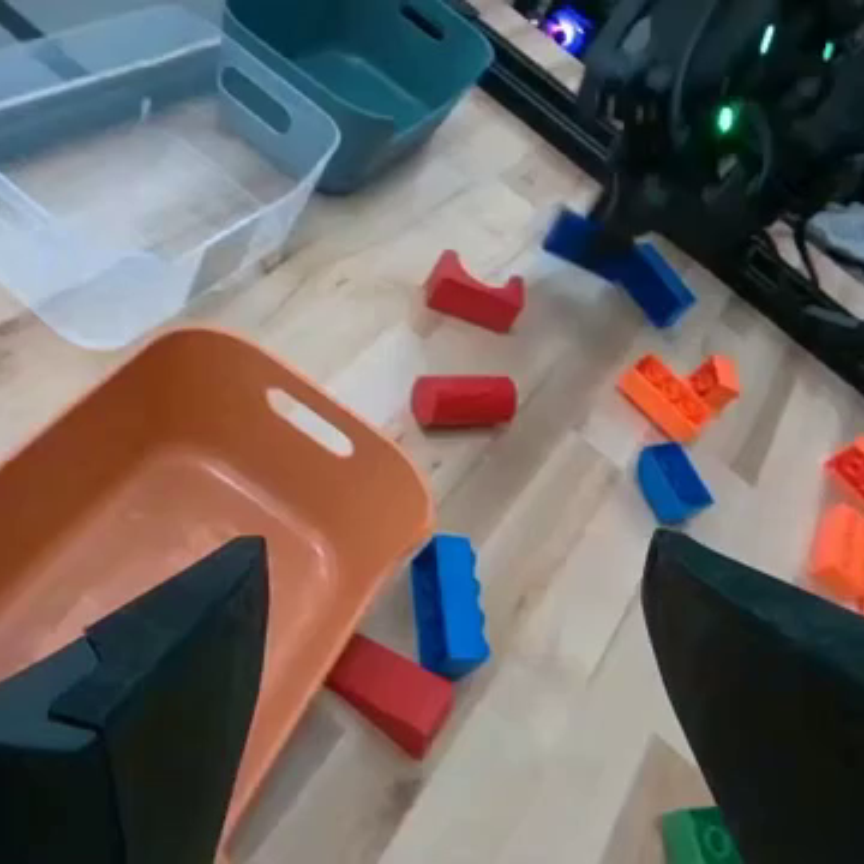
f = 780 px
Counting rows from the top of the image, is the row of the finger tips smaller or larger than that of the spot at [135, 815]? Smaller
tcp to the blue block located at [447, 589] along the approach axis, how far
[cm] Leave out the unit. 23.1
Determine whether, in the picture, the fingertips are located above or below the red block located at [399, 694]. Above
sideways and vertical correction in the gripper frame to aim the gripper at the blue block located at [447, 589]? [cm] 2.1 right, 14.0 down
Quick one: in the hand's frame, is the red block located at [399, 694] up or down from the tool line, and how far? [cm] 17.2 down
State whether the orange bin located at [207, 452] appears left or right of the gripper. left
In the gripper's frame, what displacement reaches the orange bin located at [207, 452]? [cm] 9.8 left, 8.3 down, 26.7 forward
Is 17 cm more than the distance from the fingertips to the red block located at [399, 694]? No
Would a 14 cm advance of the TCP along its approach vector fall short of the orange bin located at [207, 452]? Yes
